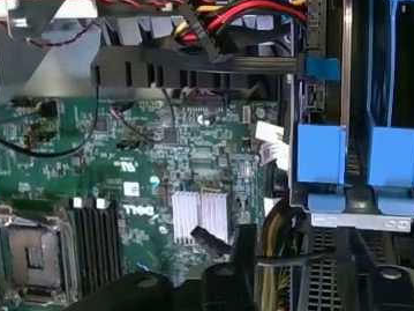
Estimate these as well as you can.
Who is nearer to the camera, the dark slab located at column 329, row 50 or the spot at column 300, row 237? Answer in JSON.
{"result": "dark slab located at column 329, row 50"}
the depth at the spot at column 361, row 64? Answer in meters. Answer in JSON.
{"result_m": 0.219}
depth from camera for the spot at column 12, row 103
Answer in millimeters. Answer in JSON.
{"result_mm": 396}
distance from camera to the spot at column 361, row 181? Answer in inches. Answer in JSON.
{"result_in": 8.5}
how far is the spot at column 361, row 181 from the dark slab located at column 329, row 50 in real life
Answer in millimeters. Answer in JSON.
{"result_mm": 68}
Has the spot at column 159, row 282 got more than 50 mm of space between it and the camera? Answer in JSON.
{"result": true}
